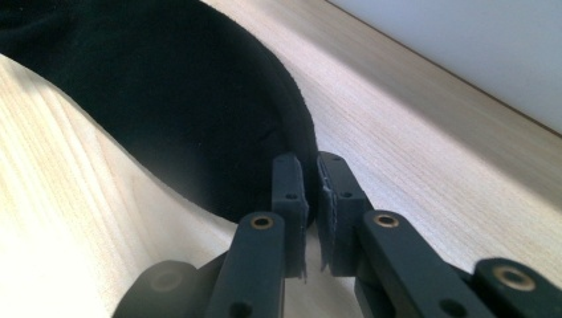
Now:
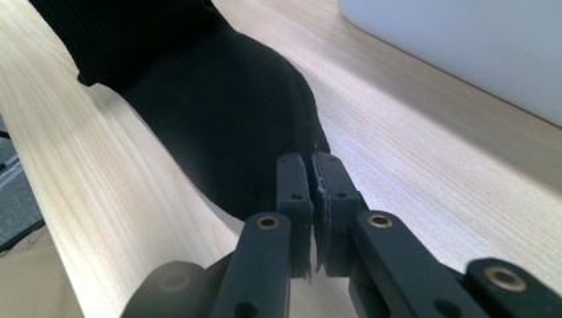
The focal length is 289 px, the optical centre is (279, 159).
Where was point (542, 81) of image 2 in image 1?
[467, 40]
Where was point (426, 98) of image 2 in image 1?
[364, 59]
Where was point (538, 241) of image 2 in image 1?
[453, 196]
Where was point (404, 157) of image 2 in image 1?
[337, 114]
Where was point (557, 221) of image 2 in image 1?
[470, 178]
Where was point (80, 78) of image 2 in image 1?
out of view
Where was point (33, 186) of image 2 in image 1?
out of view
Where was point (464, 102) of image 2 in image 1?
[400, 65]
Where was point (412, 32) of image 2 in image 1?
out of view
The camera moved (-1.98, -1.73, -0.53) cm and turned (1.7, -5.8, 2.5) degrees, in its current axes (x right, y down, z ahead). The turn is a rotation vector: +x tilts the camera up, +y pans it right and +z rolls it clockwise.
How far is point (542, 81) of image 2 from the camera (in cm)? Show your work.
In image 1: (467, 40)
Lens distortion: small
With the camera's turn undone = (467, 40) rotated by (-1.7, 5.8, -2.5) degrees = (503, 32)
Parallax in y = 32 - 81 = -49 px
Pixels from centre = 32 - 159 = -127 px
Depth = (focal length * move down - pixels from centre * move ahead) / parallax = (289 * (-1.73) - (-127) * (-0.53)) / (-49) = (-499.97 - 67.31) / (-49) = -567.28 / (-49) = 11.6 cm
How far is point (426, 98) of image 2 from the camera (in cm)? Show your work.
In image 1: (364, 59)
Lens distortion: small
With the camera's turn undone = (364, 59) rotated by (-1.7, 5.8, -2.5) degrees = (391, 61)
Parallax in y = 61 - 98 = -37 px
Pixels from centre = 61 - 159 = -98 px
Depth = (focal length * move down - pixels from centre * move ahead) / parallax = (289 * (-1.73) - (-98) * (-0.53)) / (-37) = (-499.97 - 51.94) / (-37) = -551.91 / (-37) = 14.9 cm
